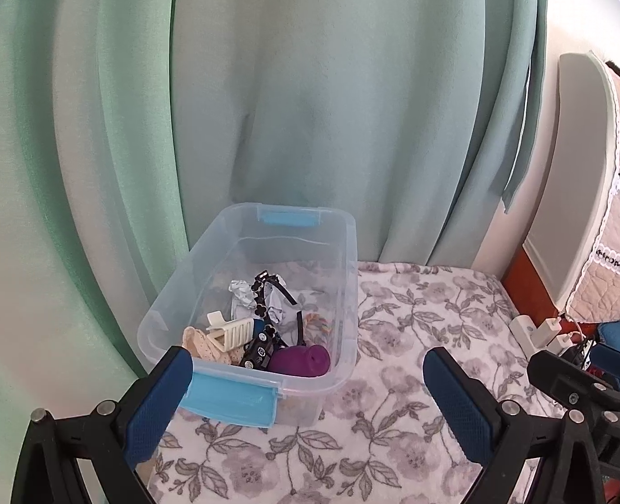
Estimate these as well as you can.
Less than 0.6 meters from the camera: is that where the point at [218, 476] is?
yes
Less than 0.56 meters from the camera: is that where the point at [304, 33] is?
yes
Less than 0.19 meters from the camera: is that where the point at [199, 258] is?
no
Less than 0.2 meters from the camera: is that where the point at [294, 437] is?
no
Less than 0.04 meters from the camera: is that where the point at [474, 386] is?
no
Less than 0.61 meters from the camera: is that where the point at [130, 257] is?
yes
